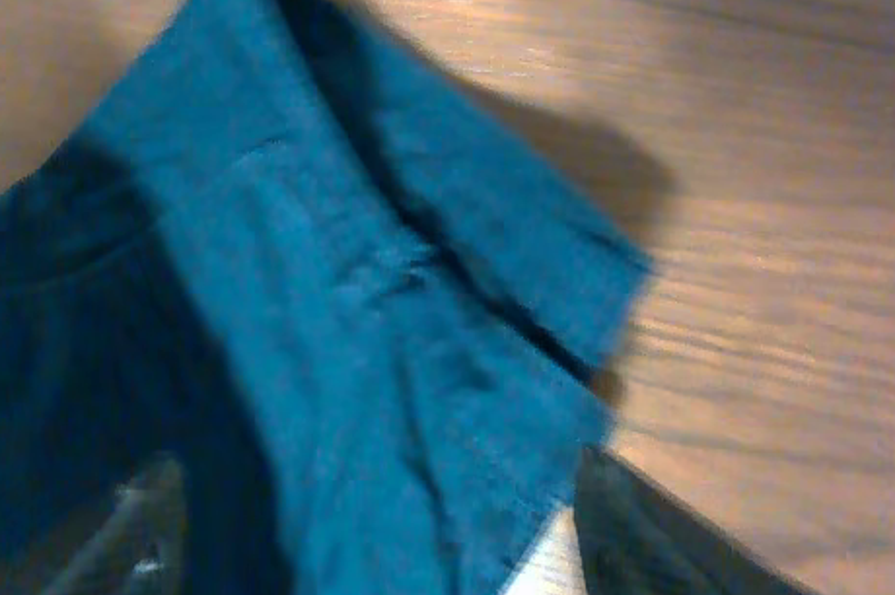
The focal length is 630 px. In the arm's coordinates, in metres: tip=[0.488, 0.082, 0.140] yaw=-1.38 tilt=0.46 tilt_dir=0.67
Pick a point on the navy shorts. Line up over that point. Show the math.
Navy shorts: pixel (294, 288)
Going straight down, the gripper lands at: (452, 363)
Offset right in the image ≈ -0.061 m
Offset up in the image ≈ 0.023 m
Image right, in the arm's axes = (cos(yaw), sin(yaw)) = (cos(-1.38), sin(-1.38)) = (0.190, -0.982)
Image up, in the arm's axes = (-sin(yaw), cos(yaw)) = (0.982, 0.190)
Move = offset right × image right + offset up × image up = -0.061 × (0.190, -0.982) + 0.023 × (0.982, 0.190) = (0.011, 0.064) m
Goal = tip + move = (0.488, 0.082) + (0.011, 0.064) = (0.499, 0.146) m
Distance to move = √(0.011² + 0.064²) = 0.065 m
Lined up before moving (within 0.02 m)? 0.065 ≥ 0.02, so no
